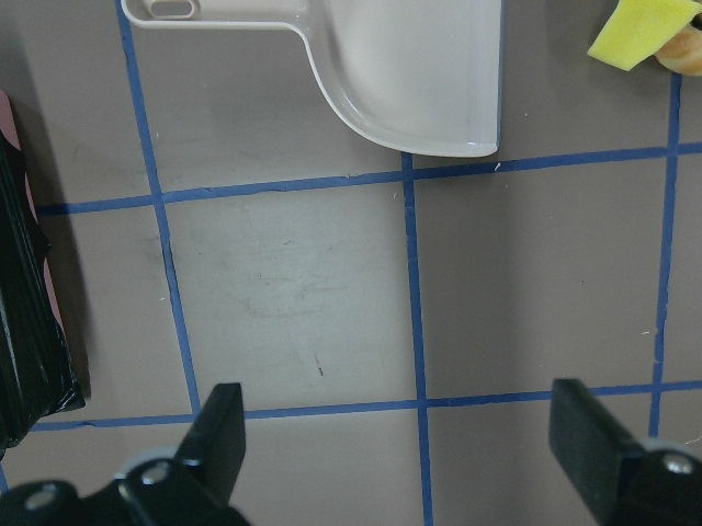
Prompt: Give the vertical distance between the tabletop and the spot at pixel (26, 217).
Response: It's 3.5 centimetres up.

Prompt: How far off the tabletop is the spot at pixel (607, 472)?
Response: Its height is 38.9 centimetres.

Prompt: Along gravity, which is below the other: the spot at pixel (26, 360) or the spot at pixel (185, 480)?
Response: It's the spot at pixel (26, 360).

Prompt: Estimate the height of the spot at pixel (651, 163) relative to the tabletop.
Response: It's 0.0 centimetres up.

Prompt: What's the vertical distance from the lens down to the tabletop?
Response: The camera is at 48.5 centimetres.

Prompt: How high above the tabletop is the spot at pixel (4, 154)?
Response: It's 4.3 centimetres up.

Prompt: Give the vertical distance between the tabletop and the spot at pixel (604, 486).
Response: It's 38.9 centimetres up.

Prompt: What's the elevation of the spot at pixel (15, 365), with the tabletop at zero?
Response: It's 9.1 centimetres up.

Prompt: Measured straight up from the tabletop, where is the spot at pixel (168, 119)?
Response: It's 0.0 centimetres up.

